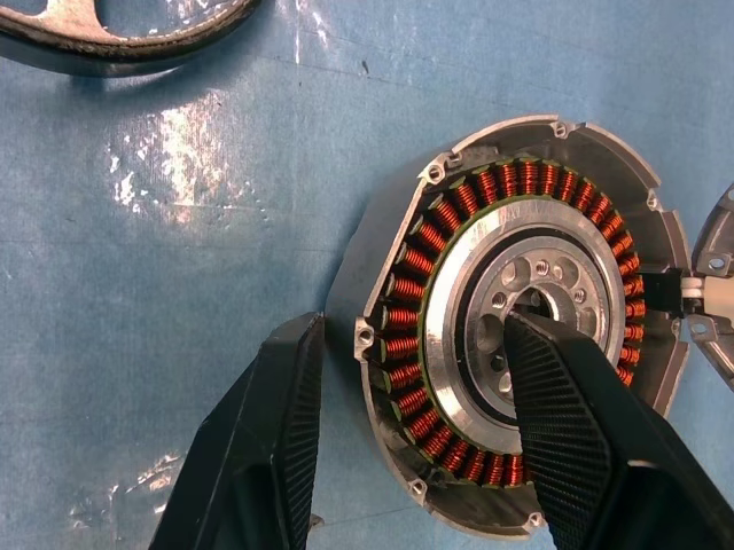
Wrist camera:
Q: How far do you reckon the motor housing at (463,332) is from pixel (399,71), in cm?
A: 8.3
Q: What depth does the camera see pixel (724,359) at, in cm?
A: 12.3
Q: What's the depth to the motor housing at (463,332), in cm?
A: 10.2
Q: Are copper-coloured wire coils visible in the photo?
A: Yes, they are visible.
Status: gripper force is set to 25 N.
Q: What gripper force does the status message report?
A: 25 N
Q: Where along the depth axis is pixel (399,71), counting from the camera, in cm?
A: 13.7
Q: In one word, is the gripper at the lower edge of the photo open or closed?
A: Open
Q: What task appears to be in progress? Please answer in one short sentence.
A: A gripper appears to be handling an electric motor during assembly or disassembly.
